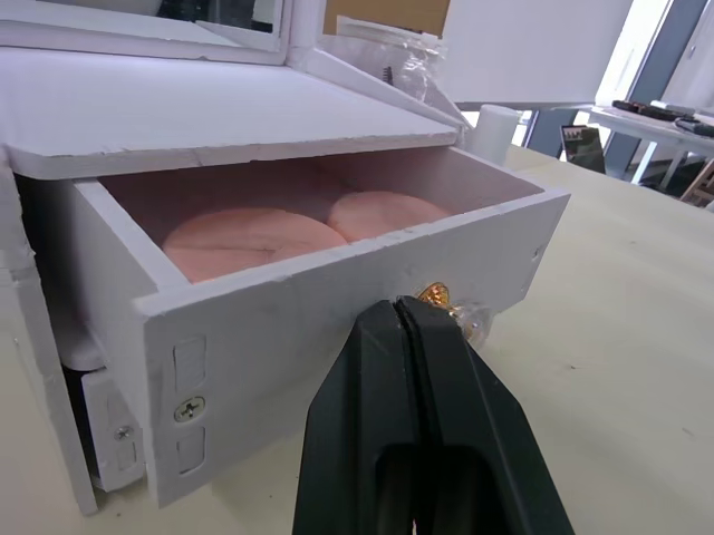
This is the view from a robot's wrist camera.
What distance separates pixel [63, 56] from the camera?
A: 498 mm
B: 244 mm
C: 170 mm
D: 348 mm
C: 170 mm
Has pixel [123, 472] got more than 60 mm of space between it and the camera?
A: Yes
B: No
A: Yes
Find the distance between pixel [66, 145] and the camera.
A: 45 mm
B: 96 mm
B: 96 mm
